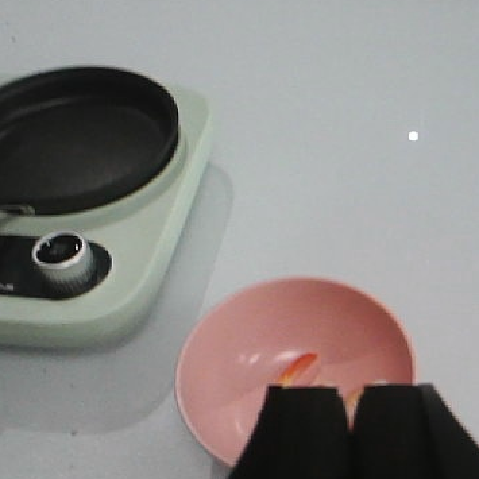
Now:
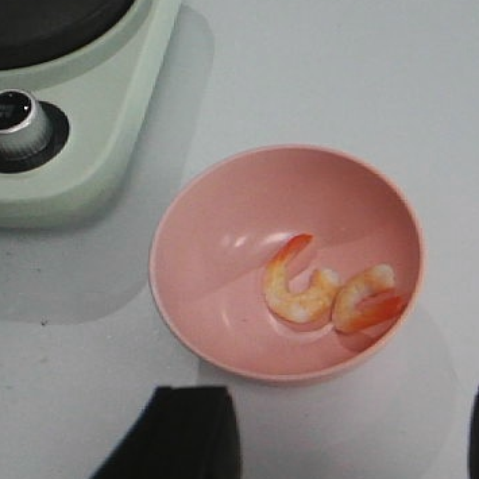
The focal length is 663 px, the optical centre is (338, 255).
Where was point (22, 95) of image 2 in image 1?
[75, 236]
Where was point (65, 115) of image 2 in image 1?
[108, 253]
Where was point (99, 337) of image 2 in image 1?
[122, 448]
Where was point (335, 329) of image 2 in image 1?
hidden
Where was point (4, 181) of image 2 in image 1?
[51, 307]
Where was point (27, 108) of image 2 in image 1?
[78, 247]
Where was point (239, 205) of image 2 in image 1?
[253, 328]
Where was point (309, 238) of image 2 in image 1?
[315, 356]
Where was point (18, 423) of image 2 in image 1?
out of view
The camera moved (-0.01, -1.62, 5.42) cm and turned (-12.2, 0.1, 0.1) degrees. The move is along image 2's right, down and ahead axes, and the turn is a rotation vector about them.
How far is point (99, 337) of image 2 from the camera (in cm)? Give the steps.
In image 1: (122, 448)
Lens distortion: small
Corrected for the turn = (122, 448) rotated by (12.2, -0.1, -0.1) degrees = (129, 302)
Parallax in y = 302 - 337 = -35 px
Pixels from centre = 302 - 255 = 47 px
Depth = (focal length * move down - pixels from centre * move ahead) / parallax = (663 * (-1.62) - 47 * 5.42) / (-35) = (-1074.06 - 254.74) / (-35) = -1328.8 / (-35) = 38.0 cm
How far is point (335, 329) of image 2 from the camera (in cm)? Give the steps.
In image 1: hidden, so can't triangulate
Depth ≈ 36.1 cm
